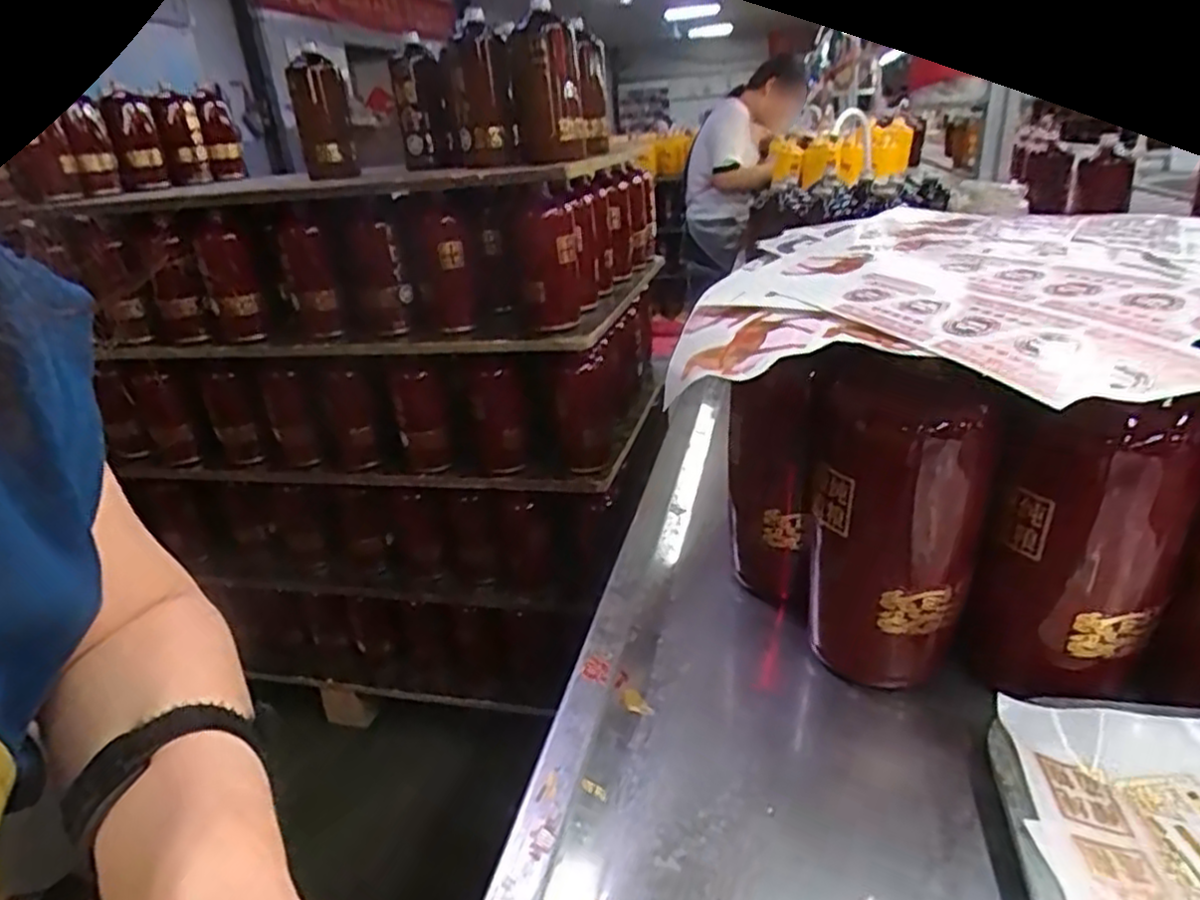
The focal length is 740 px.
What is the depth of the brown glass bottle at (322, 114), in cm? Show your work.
Endpoints: (309, 48), (335, 179)
Actual size ≈ 20.9 cm
Size in pixels = √((335 − 309)² + (179 − 48)²) = 134 px
Distance = focal length × actual size / size in pixels = 740 × 20.9 / 134 = 115.4 cm
